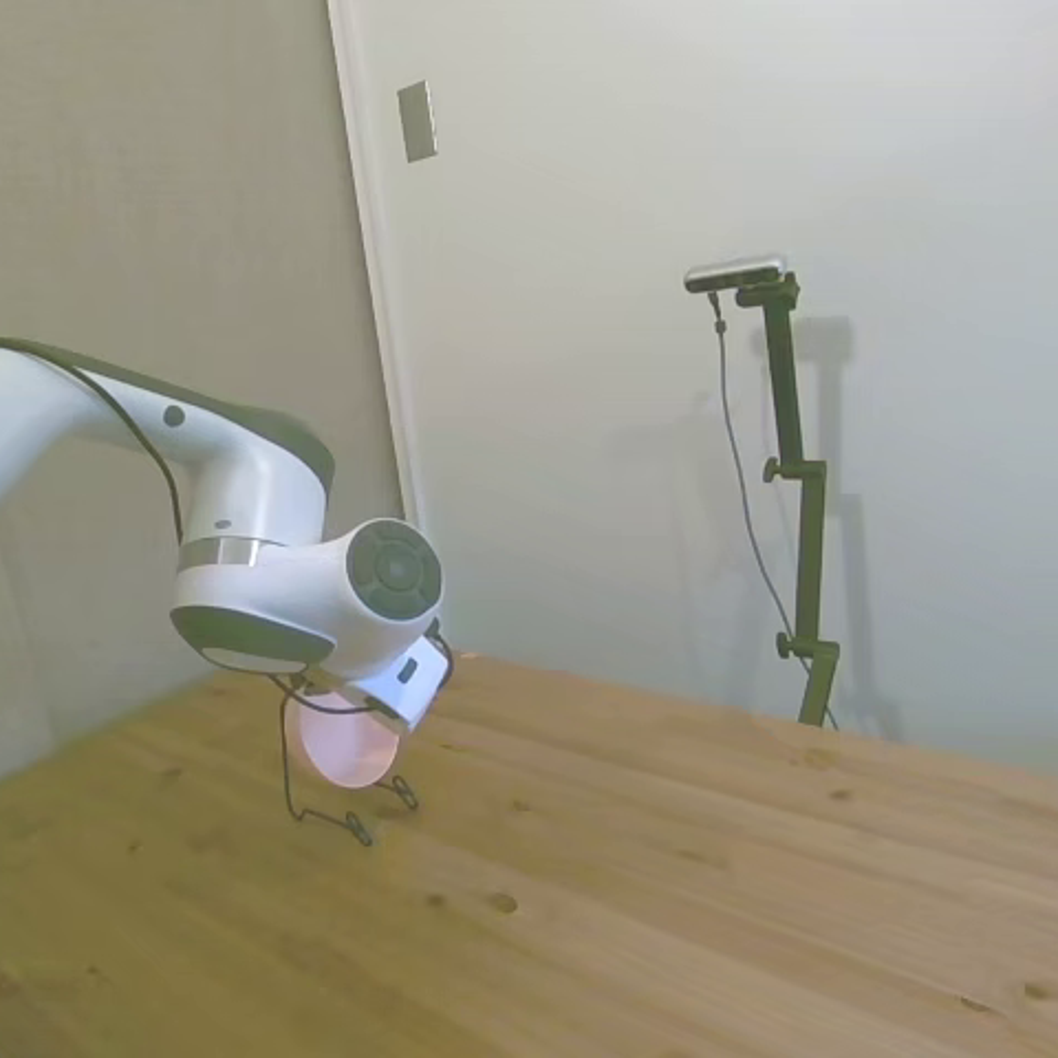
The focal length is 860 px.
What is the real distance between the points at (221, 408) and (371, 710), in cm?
30.3
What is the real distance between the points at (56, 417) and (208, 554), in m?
0.126
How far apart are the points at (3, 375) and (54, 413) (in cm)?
3.3
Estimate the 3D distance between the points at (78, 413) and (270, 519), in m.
0.134
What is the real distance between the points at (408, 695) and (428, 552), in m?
0.159
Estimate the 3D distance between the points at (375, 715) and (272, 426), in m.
0.285
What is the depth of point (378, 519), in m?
0.569
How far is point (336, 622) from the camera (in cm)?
56.2
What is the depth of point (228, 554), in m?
0.560
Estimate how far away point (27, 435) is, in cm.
47.1
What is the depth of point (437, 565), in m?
0.582
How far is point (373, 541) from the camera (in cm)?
55.7
